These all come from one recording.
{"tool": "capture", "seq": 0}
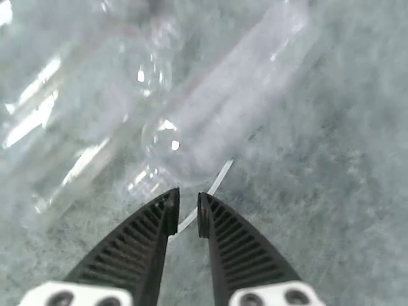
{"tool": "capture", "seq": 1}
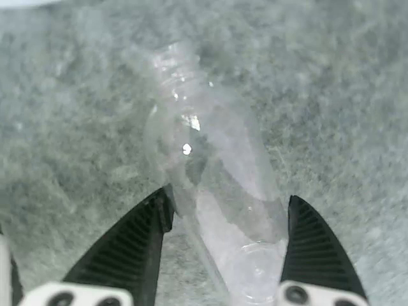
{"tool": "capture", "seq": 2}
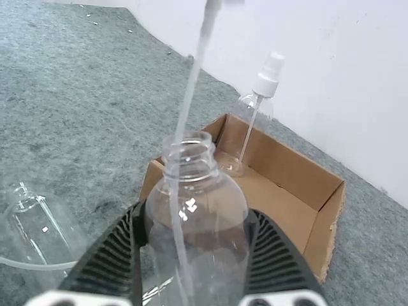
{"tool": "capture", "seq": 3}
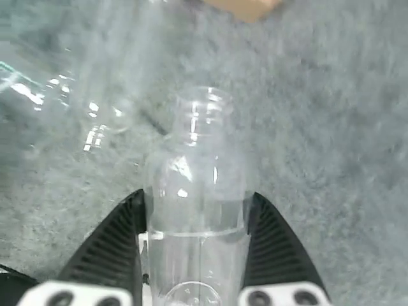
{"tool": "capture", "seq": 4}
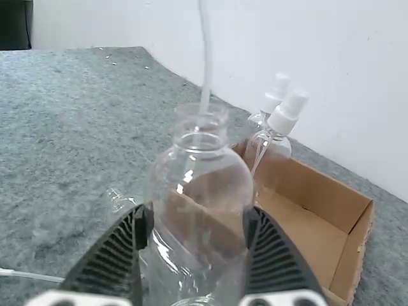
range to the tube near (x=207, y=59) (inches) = 26.5
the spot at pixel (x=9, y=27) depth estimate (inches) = 43.7
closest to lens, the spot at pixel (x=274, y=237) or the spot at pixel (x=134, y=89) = spot at pixel (x=274, y=237)
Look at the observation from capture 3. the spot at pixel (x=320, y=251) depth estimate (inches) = 9.4
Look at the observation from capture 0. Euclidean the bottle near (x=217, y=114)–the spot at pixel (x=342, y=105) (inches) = 2.9
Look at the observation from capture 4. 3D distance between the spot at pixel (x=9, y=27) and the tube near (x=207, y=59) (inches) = 36.6
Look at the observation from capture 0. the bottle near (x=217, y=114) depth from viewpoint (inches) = 6.3
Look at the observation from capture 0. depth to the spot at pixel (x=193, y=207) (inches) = 6.0
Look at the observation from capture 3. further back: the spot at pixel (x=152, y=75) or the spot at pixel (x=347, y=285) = spot at pixel (x=347, y=285)
